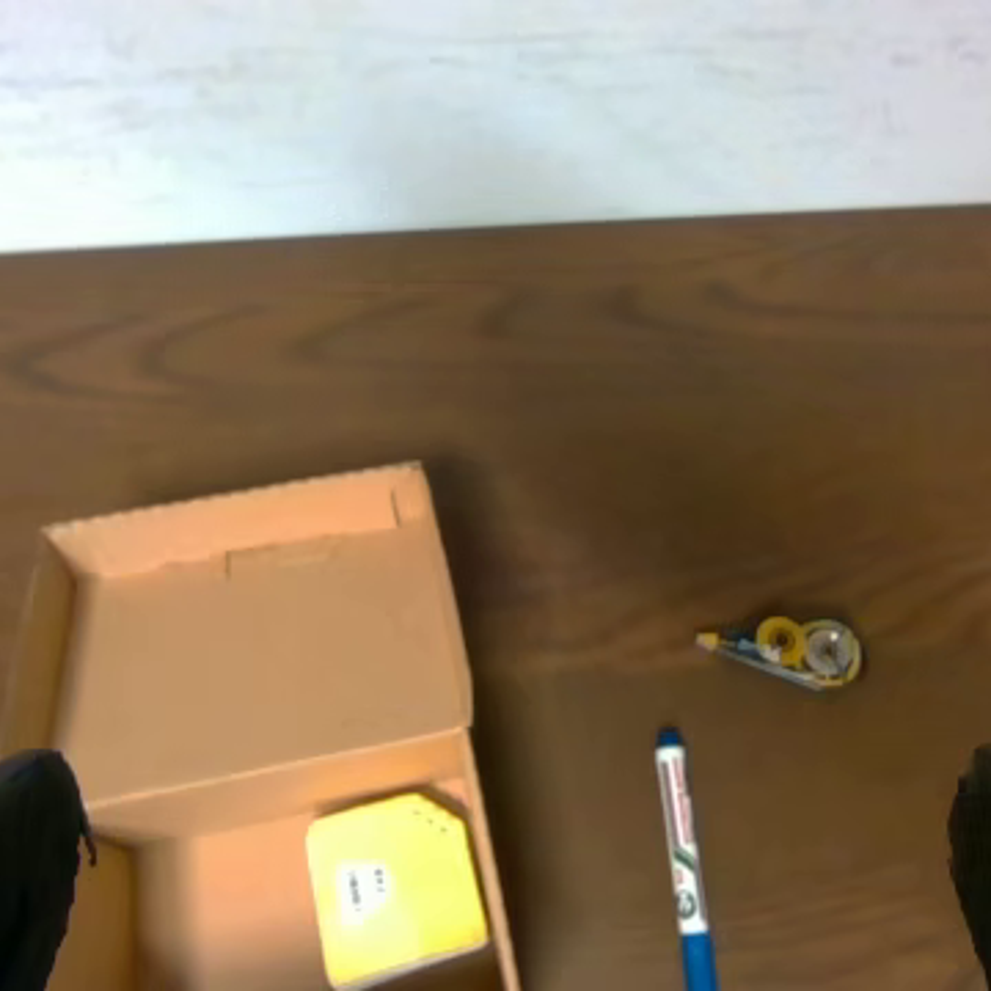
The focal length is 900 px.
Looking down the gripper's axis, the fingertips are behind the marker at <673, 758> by 31.1 cm.
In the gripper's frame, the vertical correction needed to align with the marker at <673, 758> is 26.3 cm down.
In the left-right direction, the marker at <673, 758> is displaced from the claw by 8.7 cm right.
